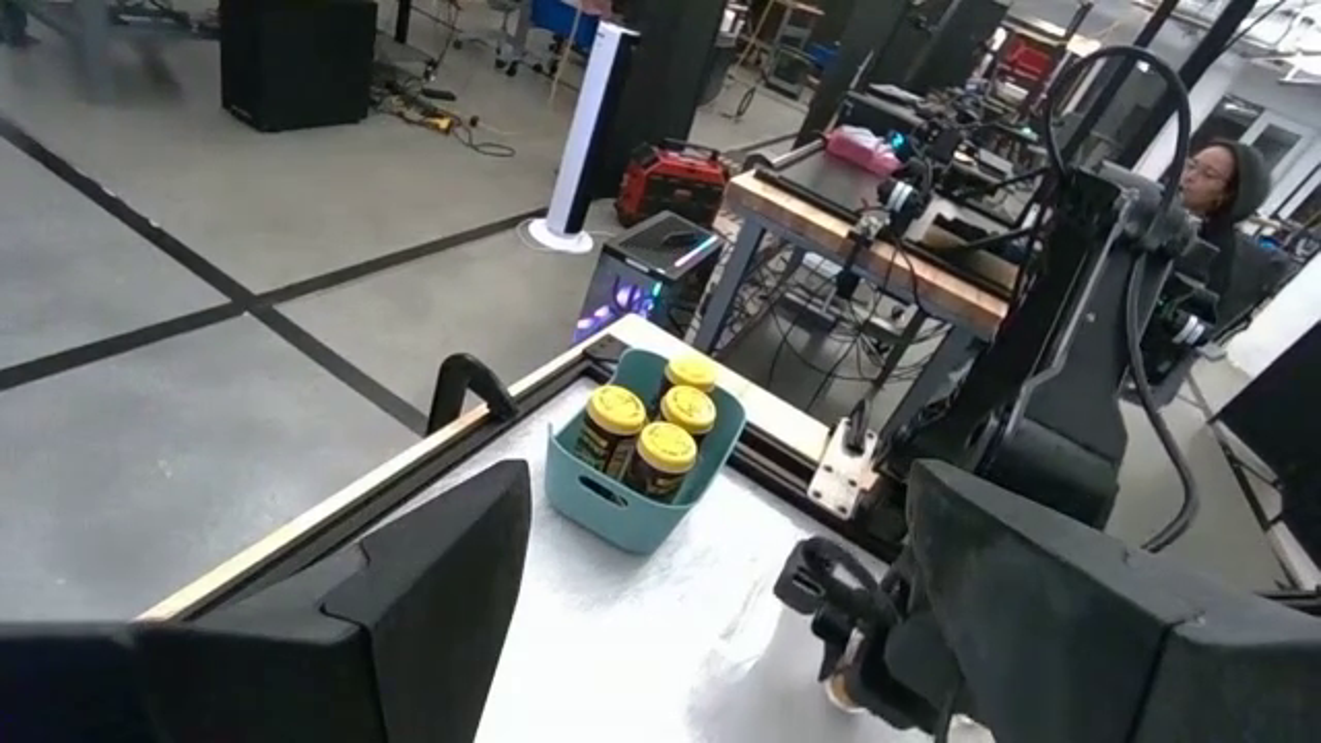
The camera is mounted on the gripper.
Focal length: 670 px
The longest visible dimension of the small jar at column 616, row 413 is 7.2 cm.
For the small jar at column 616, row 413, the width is 4.7 cm.
